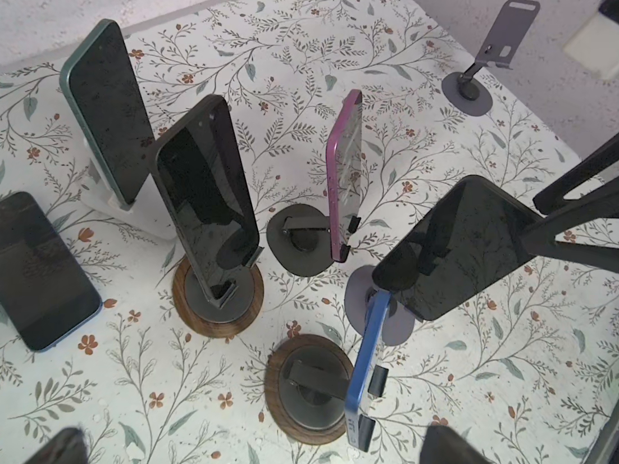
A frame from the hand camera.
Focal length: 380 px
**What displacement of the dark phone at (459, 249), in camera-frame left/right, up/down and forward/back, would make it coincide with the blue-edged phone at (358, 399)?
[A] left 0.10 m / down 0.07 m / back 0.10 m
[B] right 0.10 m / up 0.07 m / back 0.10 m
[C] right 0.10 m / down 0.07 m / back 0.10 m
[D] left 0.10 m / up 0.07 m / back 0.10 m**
[A] left 0.10 m / down 0.07 m / back 0.10 m

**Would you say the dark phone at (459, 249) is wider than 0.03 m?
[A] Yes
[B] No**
[A] Yes

